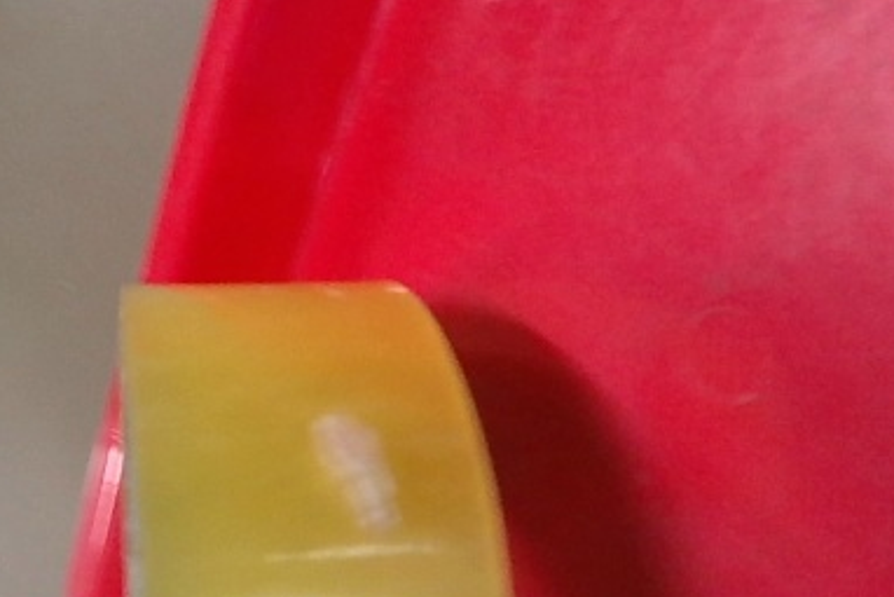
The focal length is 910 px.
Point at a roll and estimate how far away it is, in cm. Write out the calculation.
Pixel: (319, 577)
Edge pixels: (130, 592), (511, 583)
Size in pixels = √((511 - 130)² + (592 - 583)²) = 381 px
True size ≈ 4.9 cm
Distance from the camera = focal length · true size / size in pixels = 910 · 4.9 / 381 = 11.7 cm
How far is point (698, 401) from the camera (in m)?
0.154
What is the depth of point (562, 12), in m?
0.171
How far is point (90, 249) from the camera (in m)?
0.324
